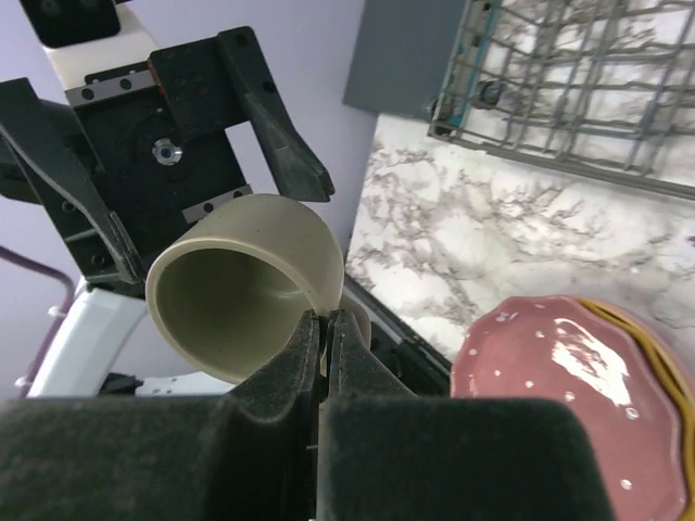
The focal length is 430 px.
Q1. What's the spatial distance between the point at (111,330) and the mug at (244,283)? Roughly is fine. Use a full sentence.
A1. In the real scene, the point at (111,330) and the mug at (244,283) are separated by 26 centimeters, point to point.

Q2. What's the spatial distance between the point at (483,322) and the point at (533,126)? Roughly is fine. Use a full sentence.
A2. In the real scene, the point at (483,322) and the point at (533,126) are separated by 21 centimeters, point to point.

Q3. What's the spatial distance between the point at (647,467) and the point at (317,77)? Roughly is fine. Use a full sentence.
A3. In the real scene, the point at (647,467) and the point at (317,77) are separated by 68 centimeters, point to point.

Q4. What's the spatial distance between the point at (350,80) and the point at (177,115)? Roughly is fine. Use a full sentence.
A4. In the real scene, the point at (350,80) and the point at (177,115) are separated by 55 centimeters, point to point.

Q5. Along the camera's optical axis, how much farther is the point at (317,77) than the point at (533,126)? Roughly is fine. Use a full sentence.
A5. In this image, the point at (317,77) is behind the point at (533,126) by roughly 29 centimeters.

